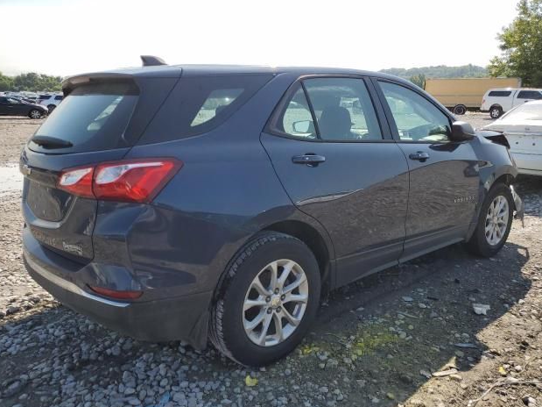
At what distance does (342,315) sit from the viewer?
3436mm

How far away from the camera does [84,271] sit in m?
2.30

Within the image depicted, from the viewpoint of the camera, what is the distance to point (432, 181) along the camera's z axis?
12.2 ft

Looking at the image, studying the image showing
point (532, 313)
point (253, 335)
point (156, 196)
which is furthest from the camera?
point (532, 313)

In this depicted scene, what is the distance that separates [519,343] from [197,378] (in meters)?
2.16

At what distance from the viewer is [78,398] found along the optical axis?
249 cm

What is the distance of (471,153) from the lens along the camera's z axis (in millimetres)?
4201

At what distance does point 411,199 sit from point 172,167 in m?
2.00

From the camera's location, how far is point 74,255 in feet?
7.82

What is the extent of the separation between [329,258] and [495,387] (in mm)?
1206

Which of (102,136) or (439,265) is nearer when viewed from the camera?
(102,136)

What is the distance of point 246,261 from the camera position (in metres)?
2.49

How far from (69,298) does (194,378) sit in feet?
2.75

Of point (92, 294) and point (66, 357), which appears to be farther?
point (66, 357)

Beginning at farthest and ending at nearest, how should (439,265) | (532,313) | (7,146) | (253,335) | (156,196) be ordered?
1. (7,146)
2. (439,265)
3. (532,313)
4. (253,335)
5. (156,196)

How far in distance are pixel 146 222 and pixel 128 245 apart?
13 cm

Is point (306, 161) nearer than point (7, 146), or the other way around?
point (306, 161)

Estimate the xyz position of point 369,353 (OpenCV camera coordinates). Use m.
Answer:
(0.63, 0.95, 2.95)

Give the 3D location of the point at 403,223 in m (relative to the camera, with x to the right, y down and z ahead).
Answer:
(1.00, 0.15, 3.51)

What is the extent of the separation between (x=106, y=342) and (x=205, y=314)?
96cm

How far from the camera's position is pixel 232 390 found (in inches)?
101

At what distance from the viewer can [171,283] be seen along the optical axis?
228 cm

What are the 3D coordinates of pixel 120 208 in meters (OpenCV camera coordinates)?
(-0.71, 0.02, 2.19)
